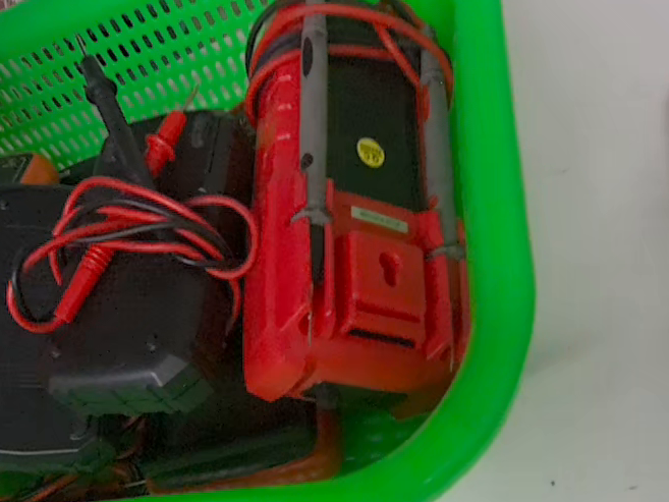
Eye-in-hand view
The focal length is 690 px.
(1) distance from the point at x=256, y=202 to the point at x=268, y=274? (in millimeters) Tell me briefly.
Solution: distance from the point at x=256, y=202 to the point at x=268, y=274 is roughly 38 mm
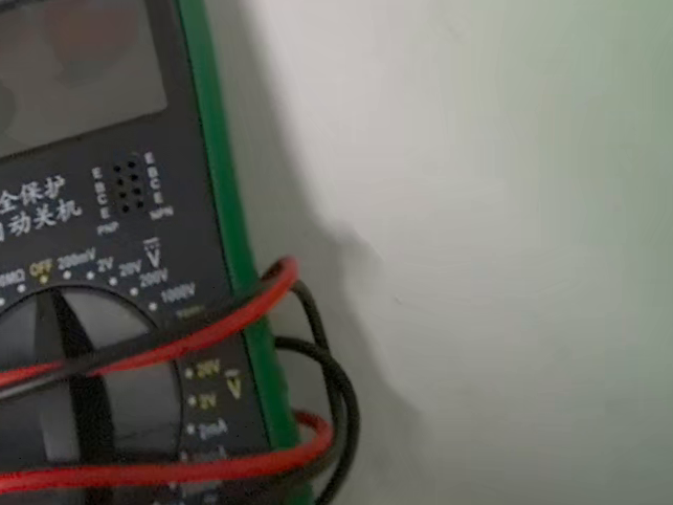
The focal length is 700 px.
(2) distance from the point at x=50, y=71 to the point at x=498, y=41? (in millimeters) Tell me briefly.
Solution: distance from the point at x=50, y=71 to the point at x=498, y=41 is roughly 109 mm
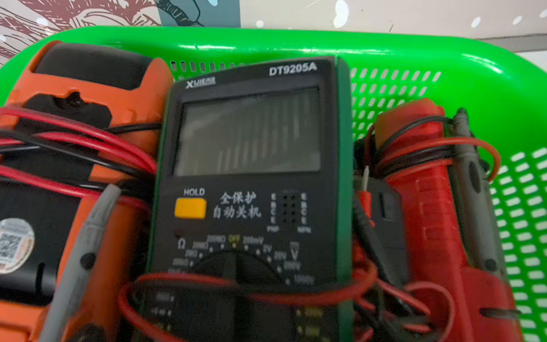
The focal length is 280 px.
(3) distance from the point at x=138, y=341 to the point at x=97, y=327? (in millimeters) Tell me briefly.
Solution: distance from the point at x=138, y=341 to the point at x=97, y=327 is roughly 15 mm
